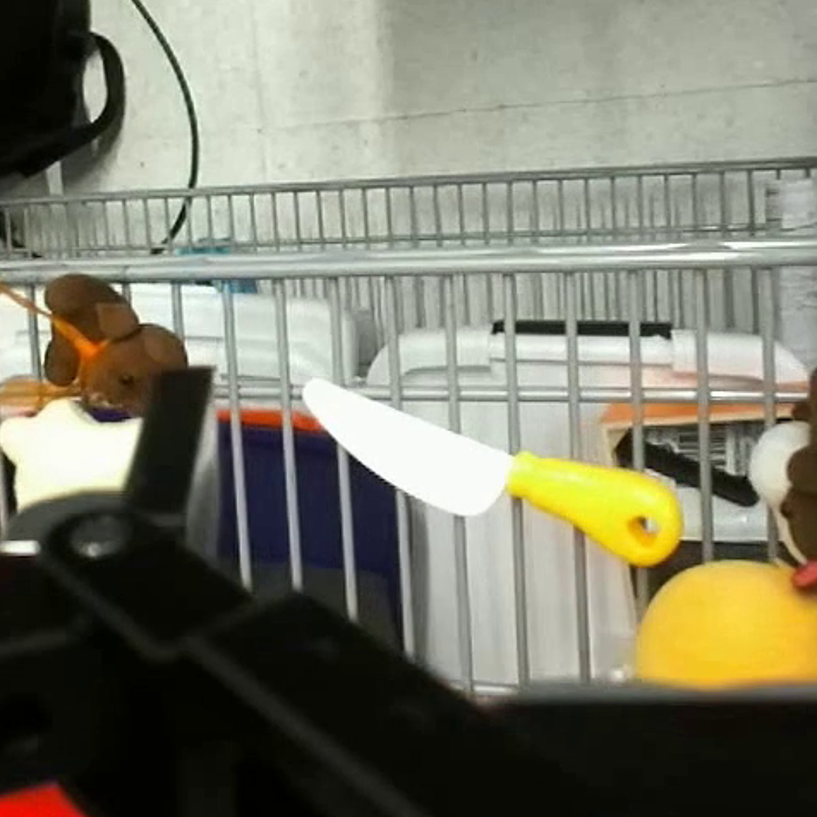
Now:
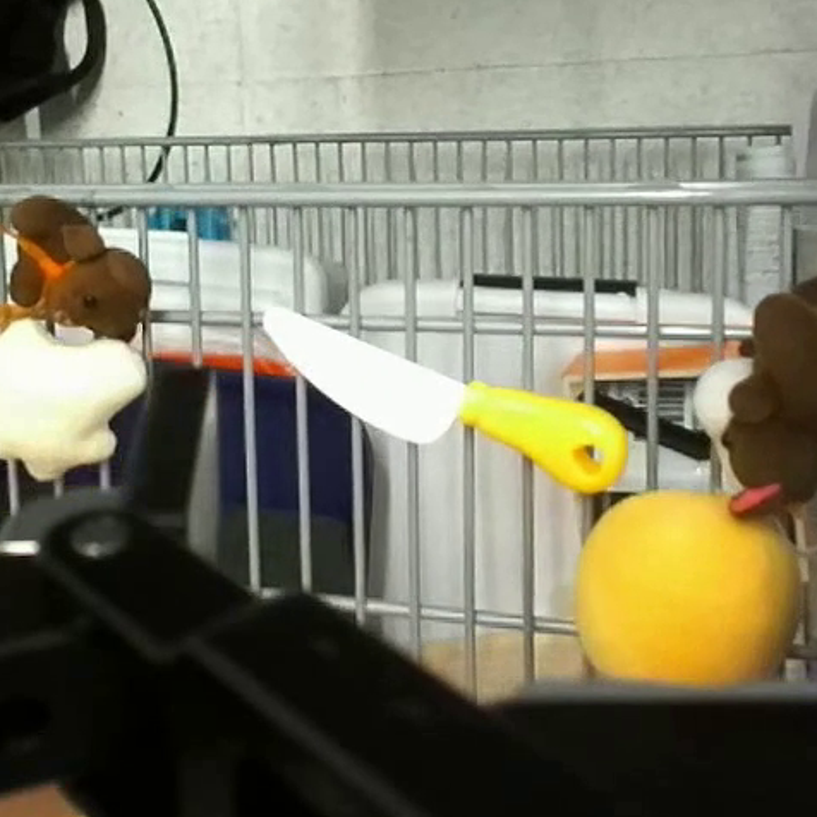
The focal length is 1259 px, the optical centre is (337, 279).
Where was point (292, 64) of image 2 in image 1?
[312, 109]
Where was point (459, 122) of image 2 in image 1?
[482, 163]
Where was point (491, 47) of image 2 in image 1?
[511, 86]
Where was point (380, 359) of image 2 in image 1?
[423, 432]
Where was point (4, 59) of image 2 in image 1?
[23, 114]
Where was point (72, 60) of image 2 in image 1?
[92, 114]
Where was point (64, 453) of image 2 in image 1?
hidden
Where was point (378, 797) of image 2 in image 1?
on the gripper
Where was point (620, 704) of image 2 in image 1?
on the gripper
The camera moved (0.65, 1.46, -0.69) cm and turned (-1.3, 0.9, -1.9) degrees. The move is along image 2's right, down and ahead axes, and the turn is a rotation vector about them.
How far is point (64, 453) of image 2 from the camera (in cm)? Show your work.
Match in image 1: hidden, so can't triangulate
Depth ≈ 45.8 cm
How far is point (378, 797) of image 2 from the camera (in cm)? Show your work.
Match in image 1: it moves with the camera, so can't triangulate
Depth ≈ 8.2 cm
